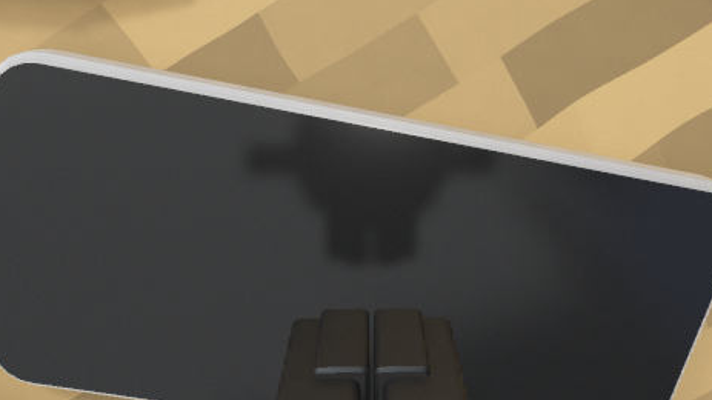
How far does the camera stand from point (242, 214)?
0.123m

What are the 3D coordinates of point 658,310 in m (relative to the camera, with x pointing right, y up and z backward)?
(0.069, -0.025, -0.128)

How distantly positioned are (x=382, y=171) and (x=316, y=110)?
18mm

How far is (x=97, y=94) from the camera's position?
11.4 centimetres

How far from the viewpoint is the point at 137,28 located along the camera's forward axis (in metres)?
0.118

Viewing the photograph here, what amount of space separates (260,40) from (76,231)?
56mm

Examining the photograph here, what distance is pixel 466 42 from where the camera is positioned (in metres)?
0.117

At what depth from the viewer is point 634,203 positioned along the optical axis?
12.0cm

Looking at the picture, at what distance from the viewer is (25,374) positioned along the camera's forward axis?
0.138 metres

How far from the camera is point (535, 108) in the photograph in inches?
4.77

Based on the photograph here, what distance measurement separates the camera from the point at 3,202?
12.3 centimetres

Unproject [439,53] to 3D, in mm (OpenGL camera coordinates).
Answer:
(17, 31, -118)

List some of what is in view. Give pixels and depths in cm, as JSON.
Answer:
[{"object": "phone", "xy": [332, 208], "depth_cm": 12.2}]
